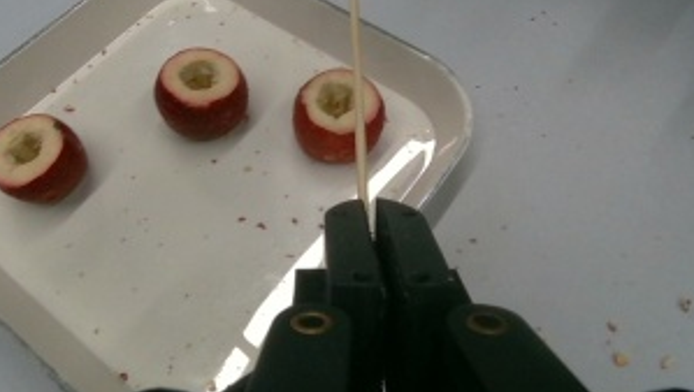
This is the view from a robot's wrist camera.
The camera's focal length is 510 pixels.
> Which has the larger distance to the camera, the spot at pixel x=170, y=284 or the spot at pixel x=590, y=149? Tell me briefly.
The spot at pixel x=590, y=149 is further away.
> The spot at pixel x=474, y=386 vs the spot at pixel x=632, y=179: is the first one nearer the camera? (Y/N)
Y
> is the spot at pixel x=17, y=360 further away than 0.07 m from cam
(Y/N)
Y
> What's the straight distance from the spot at pixel x=49, y=5 over to the spot at pixel x=170, y=284? No need to be exact. Tell me briefly.
Roughly 0.14 m.
> If you measured straight from the spot at pixel x=17, y=360 to the spot at pixel x=82, y=68 with a ruler, what would you get? No need to be exact. Tell me briefly.
Estimated: 0.11 m.
> Need depth of the spot at pixel x=82, y=68 from the camera. No need to be exact. Tell me briefly.
Depth: 0.19 m.
